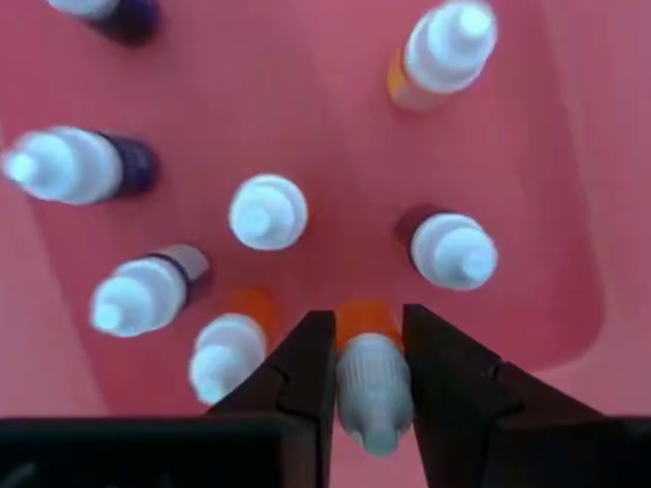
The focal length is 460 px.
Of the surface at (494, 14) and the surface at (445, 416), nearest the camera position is the surface at (445, 416).
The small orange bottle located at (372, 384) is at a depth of 8.3 cm.
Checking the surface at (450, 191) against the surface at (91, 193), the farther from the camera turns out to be the surface at (450, 191).
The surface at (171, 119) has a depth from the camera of 13.5 cm.
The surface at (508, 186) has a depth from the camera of 13.7 cm.
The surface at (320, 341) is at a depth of 8.3 cm.
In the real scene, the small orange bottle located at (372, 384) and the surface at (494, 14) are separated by 11.0 cm, point to point.
